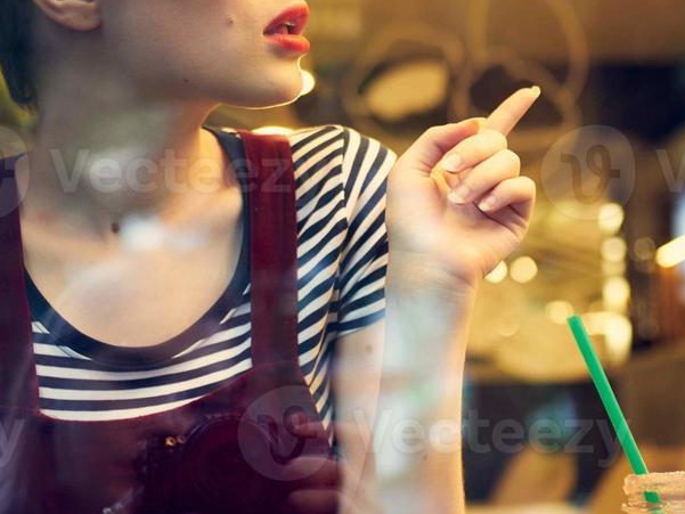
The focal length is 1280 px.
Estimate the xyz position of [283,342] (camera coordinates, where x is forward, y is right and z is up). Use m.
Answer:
(1.05, -0.05, -0.07)

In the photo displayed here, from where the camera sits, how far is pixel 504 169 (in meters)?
0.94

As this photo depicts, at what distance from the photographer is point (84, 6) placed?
1069 mm

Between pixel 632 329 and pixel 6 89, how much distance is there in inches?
186

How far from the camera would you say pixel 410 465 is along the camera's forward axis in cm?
103

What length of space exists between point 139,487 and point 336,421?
0.17 metres

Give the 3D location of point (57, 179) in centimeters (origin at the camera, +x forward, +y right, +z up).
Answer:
(109, -24, 7)

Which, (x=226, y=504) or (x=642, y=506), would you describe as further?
(x=226, y=504)

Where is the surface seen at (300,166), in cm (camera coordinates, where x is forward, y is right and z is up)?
(110, -4, 8)

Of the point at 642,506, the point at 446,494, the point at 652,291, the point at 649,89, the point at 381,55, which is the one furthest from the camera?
the point at 652,291

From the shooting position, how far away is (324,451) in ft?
3.53

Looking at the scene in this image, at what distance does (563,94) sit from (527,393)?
1.26 metres

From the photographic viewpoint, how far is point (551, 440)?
151 inches

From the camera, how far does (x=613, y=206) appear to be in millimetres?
5170

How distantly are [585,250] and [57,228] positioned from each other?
4.09 m

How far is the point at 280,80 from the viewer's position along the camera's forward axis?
1059mm

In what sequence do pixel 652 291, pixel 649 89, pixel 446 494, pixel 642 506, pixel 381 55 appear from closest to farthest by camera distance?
pixel 642 506 < pixel 446 494 < pixel 381 55 < pixel 649 89 < pixel 652 291

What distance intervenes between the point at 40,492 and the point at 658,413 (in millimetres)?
3095

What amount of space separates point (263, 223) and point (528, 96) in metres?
0.24

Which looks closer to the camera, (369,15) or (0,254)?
(0,254)

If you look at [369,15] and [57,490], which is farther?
[369,15]

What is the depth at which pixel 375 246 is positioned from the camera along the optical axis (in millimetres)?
1054

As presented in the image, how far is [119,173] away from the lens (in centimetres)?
109
